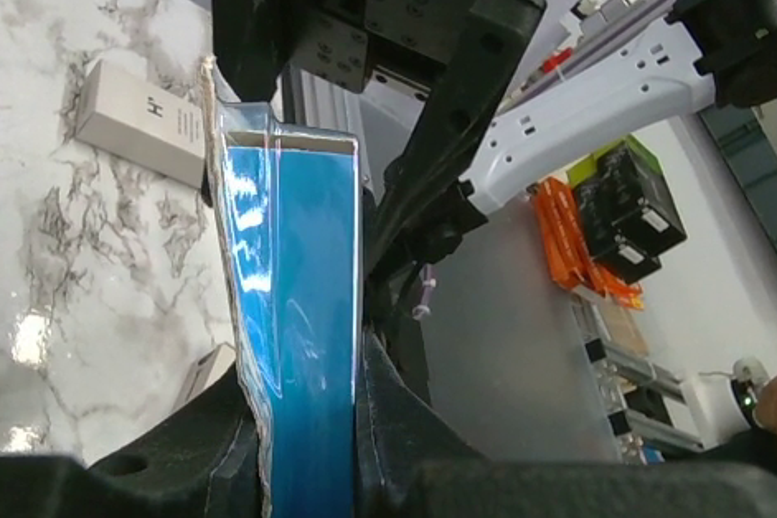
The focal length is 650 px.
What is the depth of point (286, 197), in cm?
9.9
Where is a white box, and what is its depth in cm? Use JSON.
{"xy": [127, 117], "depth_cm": 46.3}
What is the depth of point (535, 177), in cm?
51.5
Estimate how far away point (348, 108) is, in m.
0.779
